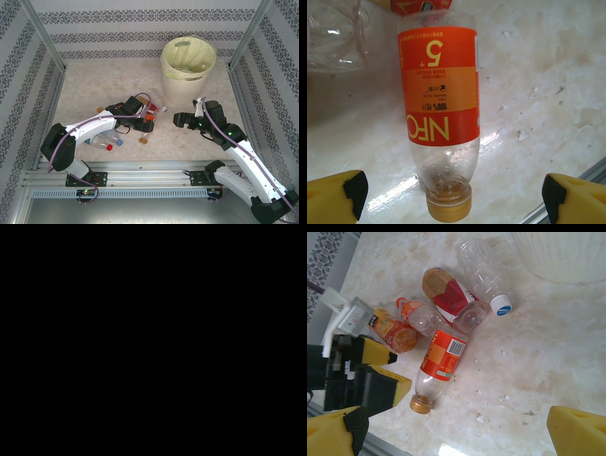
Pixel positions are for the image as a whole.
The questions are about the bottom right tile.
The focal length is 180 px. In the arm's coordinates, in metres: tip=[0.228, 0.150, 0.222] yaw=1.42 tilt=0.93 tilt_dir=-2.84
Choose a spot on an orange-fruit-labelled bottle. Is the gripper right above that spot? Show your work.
Orange-fruit-labelled bottle: pixel (393, 332)
Where the gripper would land: (530, 413)
Gap right in the picture ≈ -0.232 m
Gap up in the picture ≈ 0.155 m
Picture right, in the arm's axes = (cos(yaw), sin(yaw)) = (cos(1.42), sin(1.42)) = (0.150, 0.989)
Picture up, in the arm's axes = (-sin(yaw), cos(yaw)) = (-0.989, 0.150)
Move = gap right · picture right + gap up · picture up = -0.232 · (0.150, 0.989) + 0.155 · (-0.989, 0.150) = (-0.188, -0.206) m
Target = tip + move = (0.228, 0.150) + (-0.188, -0.206) = (0.040, -0.056) m
Length of the move = √((-0.188)² + (-0.206)²) = 0.279 m
Lined up (within 0.02 m)? 0.279 ≥ 0.02, so no
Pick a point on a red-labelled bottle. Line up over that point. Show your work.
Red-labelled bottle: pixel (449, 297)
Where the gripper would land: (530, 413)
Gap right in the picture ≈ -0.095 m
Gap up in the picture ≈ 0.188 m
Picture right, in the arm's axes = (cos(yaw), sin(yaw)) = (cos(1.42), sin(1.42)) = (0.150, 0.989)
Picture up, in the arm's axes = (-sin(yaw), cos(yaw)) = (-0.989, 0.150)
Move = gap right · picture right + gap up · picture up = -0.095 · (0.150, 0.989) + 0.188 · (-0.989, 0.150) = (-0.200, -0.066) m
Target = tip + move = (0.228, 0.150) + (-0.200, -0.066) = (0.028, 0.084) m
Length of the move = √((-0.200)² + (-0.066)²) = 0.211 m
Lined up before the move (within 0.02 m)? 0.211 ≥ 0.02, so no
